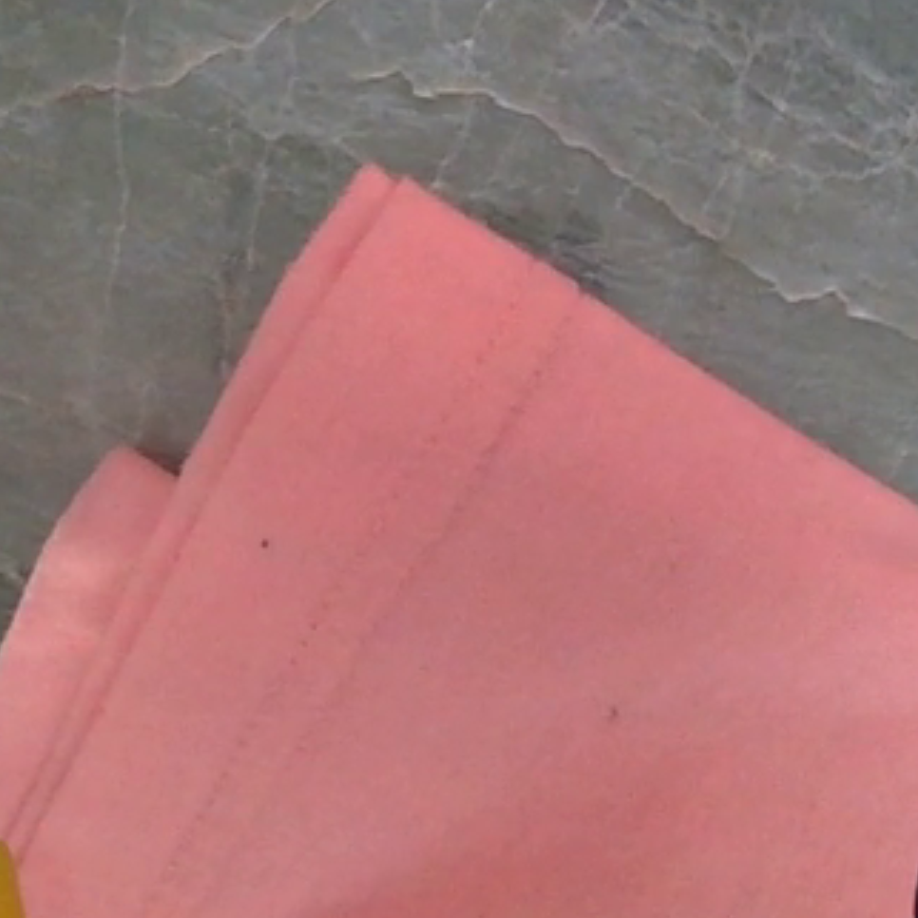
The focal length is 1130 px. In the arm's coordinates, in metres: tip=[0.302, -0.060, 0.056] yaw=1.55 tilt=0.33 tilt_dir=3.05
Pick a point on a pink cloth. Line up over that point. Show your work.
Pink cloth: at (468, 759)
Going straight down, the gripper lands at: (460, 689)
Gap right in the picture: about 0.000 m
Gap up in the picture: about -0.009 m
Picture right, in the arm's axes = (cos(yaw), sin(yaw)) = (cos(1.55), sin(1.55)) = (0.021, 1.000)
Picture up, in the arm's axes = (-sin(yaw), cos(yaw)) = (-1.000, 0.021)
Move = gap right * picture right + gap up * picture up = 0.000 * (0.021, 1.000) + (-0.009) * (-1.000, 0.021) = (0.009, 0.000) m
New position = tip + move = (0.302, -0.060) + (0.009, 0.000) = (0.311, -0.060) m
Distance to move = sqrt(0.009^2 + 0.000^2) = 0.009 m
Lined up already (within 0.02 m)? 0.009 < 0.02, so yes
